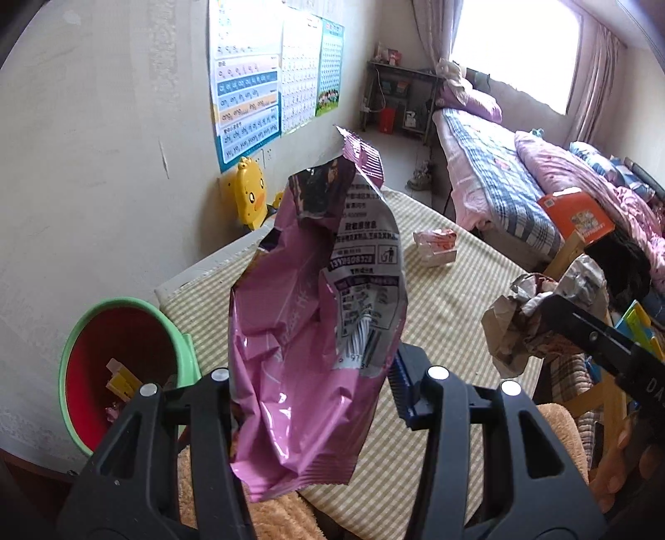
Is the surface at (348, 403) or the surface at (391, 196) the nearer one?
=> The surface at (348, 403)
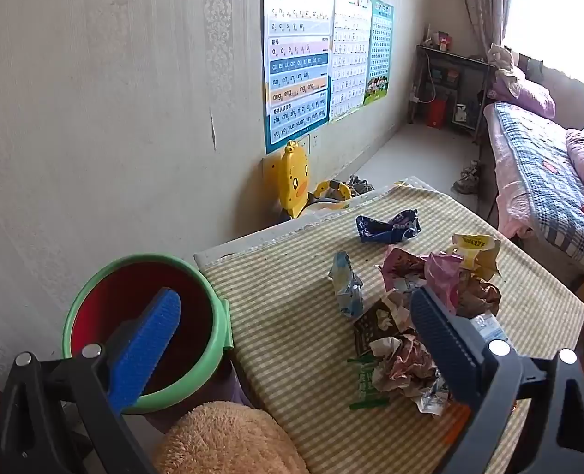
Is the surface at (486, 351) or the surface at (518, 139) the nearer one?
=> The surface at (486, 351)
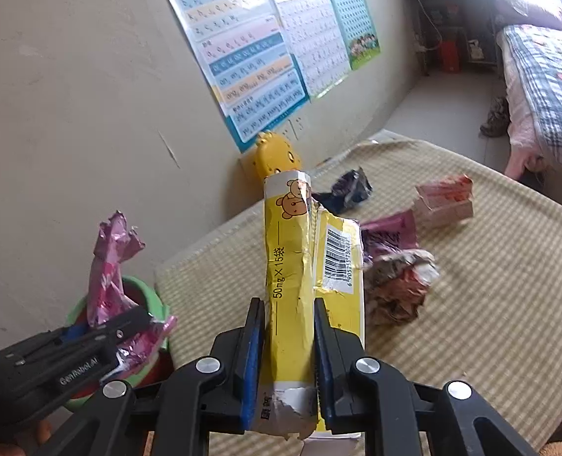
Is the surface at (77, 228) or the surface at (384, 112) the nearer one?
=> The surface at (77, 228)
